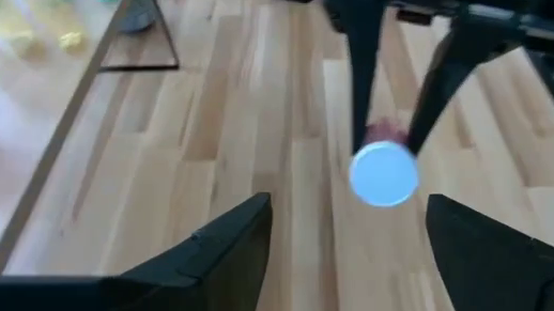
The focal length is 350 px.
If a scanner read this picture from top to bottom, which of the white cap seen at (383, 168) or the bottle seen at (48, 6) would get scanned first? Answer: The bottle
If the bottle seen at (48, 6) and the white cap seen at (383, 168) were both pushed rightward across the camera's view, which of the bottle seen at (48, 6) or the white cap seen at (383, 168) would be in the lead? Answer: The white cap
